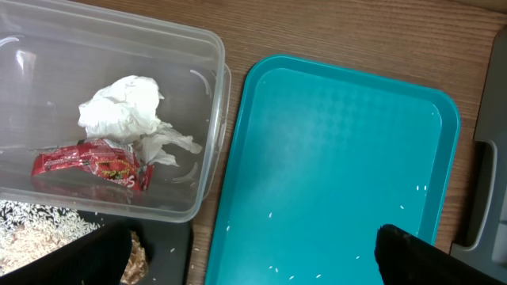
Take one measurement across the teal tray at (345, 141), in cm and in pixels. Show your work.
Real size ≈ 30.5 cm
Opposite edges: (227, 165), (440, 211)
Size in pixels = sqrt((440 - 227)^2 + (211 - 165)^2) = 218 px
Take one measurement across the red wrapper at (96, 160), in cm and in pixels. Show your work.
Real size ≈ 12.3 cm
Opposite edges: (42, 153), (151, 169)
Size in pixels = sqrt((151 - 42)^2 + (169 - 153)^2) = 110 px
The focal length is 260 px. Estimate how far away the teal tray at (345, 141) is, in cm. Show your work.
Distance from the camera = focal length * real size / size in pixels = 260 * 30.5 / 218 = 36.4 cm
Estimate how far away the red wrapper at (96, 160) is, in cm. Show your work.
Distance from the camera = focal length * real size / size in pixels = 260 * 12.3 / 110 = 29.1 cm
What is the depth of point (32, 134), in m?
0.326
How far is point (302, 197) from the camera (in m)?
0.355
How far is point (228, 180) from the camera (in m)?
0.343
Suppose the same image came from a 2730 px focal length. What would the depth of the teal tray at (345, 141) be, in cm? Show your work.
Distance from the camera = focal length * real size / size in pixels = 2730 * 30.5 / 218 = 381.9 cm
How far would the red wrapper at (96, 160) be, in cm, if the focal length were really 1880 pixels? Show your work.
Distance from the camera = focal length * real size / size in pixels = 1880 * 12.3 / 110 = 210.2 cm
